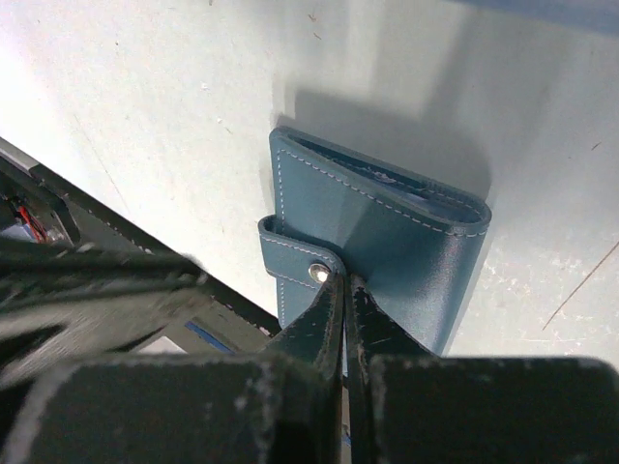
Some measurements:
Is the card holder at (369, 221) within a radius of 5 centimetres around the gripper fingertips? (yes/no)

yes

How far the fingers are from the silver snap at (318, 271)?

around 1.0 centimetres

